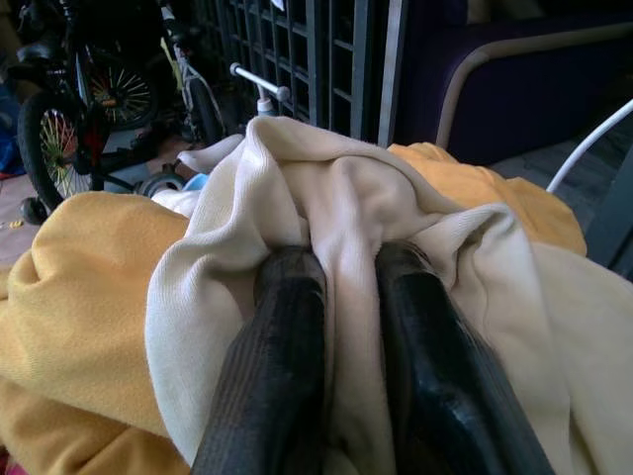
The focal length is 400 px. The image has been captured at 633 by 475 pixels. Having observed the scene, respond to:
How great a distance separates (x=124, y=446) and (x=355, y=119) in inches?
42.38

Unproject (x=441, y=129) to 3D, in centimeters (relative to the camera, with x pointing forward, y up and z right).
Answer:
(128.9, 33.5, 40.3)

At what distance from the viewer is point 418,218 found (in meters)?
0.10

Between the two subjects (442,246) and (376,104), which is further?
(376,104)

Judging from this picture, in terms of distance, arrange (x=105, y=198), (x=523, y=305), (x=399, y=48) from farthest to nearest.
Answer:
(x=399, y=48) > (x=105, y=198) > (x=523, y=305)

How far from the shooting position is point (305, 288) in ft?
0.24

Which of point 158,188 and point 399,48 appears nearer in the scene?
point 399,48

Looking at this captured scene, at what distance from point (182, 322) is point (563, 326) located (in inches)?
3.39

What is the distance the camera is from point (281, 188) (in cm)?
9.0

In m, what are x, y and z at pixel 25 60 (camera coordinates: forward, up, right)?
(1.245, 0.538, -0.917)

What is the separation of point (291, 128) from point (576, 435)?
0.10 metres

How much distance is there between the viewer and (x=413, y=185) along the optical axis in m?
0.11

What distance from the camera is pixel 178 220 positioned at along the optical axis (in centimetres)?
12.3

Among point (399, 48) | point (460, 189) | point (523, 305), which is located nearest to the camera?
point (523, 305)

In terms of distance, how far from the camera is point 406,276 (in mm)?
76

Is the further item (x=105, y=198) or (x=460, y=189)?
(x=460, y=189)

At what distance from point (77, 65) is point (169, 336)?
5.411 ft

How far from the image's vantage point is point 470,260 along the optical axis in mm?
100

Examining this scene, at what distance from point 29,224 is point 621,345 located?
1700mm

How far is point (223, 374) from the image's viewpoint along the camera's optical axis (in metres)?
0.06

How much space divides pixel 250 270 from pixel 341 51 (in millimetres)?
1152

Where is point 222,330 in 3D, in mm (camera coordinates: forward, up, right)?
(75, -18, -18)

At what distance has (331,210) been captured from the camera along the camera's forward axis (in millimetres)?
93
